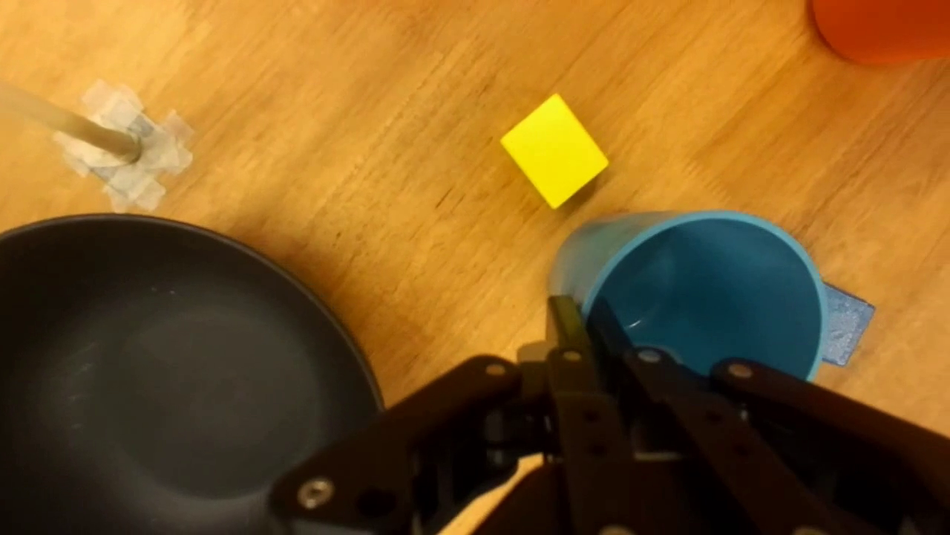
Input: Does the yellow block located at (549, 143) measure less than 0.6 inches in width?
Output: no
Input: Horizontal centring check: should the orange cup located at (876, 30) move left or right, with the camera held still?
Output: left
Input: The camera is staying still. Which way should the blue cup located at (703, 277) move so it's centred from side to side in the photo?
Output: left
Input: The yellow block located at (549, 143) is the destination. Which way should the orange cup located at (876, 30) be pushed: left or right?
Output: left
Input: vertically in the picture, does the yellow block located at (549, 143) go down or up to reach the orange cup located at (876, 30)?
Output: up
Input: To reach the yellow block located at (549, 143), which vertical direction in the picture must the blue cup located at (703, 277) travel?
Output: up
